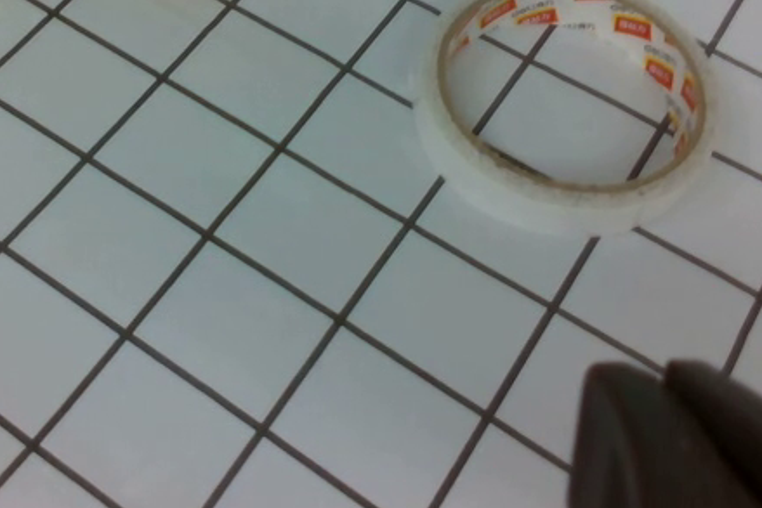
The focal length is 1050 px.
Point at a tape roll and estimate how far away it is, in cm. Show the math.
Position in the image: (608, 13)
Endpoints: (419, 88), (714, 121)
Apparent size = √((714 − 419)² + (121 − 88)²) = 297 px
Physical size ≈ 9.3 cm
Depth = focal length × physical size ÷ apparent size = 1050 × 9.3 ÷ 297 = 32.9 cm
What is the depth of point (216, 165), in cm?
34.6
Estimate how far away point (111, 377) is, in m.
0.31
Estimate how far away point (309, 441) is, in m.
0.30
